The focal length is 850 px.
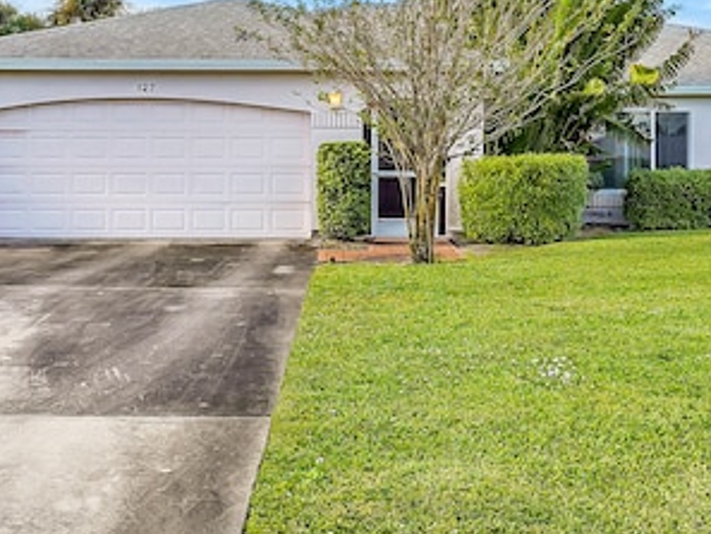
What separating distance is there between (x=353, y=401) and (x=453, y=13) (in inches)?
223

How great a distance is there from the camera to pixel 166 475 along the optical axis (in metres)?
3.62

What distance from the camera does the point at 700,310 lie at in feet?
21.9

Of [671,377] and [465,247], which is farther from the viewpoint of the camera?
[465,247]

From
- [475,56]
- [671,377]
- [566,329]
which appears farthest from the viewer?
[475,56]

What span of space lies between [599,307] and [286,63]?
296 inches

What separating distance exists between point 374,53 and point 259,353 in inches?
185

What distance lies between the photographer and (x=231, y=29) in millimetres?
14211

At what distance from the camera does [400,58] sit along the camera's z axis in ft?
30.3

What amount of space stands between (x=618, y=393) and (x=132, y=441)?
245 cm

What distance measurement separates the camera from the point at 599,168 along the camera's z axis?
1538 cm

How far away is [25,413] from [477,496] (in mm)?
2519

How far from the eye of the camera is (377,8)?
31.7 feet

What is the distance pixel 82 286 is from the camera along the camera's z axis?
28.5ft

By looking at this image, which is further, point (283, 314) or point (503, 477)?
point (283, 314)

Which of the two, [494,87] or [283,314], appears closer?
[283,314]

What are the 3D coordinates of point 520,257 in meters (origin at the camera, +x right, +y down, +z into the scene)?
(1.97, -0.13, 10.27)

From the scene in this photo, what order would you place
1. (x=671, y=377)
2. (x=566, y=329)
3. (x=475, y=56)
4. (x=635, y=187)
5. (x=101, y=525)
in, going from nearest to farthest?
(x=101, y=525) < (x=671, y=377) < (x=566, y=329) < (x=475, y=56) < (x=635, y=187)

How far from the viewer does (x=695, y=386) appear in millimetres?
4650

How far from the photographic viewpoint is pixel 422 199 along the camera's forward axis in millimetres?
9850

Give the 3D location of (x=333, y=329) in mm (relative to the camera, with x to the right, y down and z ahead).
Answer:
(-160, 442, 6294)

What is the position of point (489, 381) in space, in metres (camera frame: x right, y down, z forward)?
(0.74, 0.62, 4.79)

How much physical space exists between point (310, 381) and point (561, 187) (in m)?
7.84
